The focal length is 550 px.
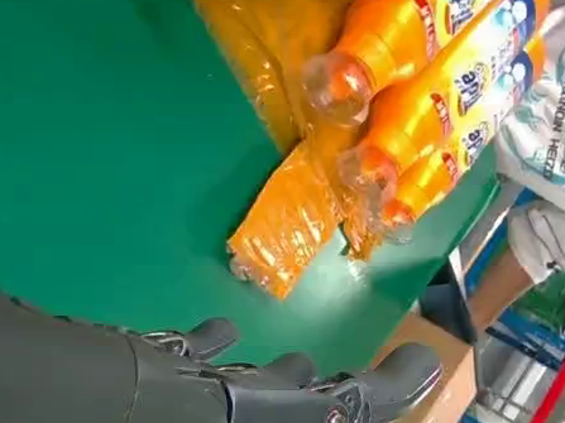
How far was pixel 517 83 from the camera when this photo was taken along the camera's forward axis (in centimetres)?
58.9

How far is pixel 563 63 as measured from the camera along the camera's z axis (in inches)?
27.61

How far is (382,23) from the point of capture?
41.3cm

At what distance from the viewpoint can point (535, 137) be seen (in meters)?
0.767
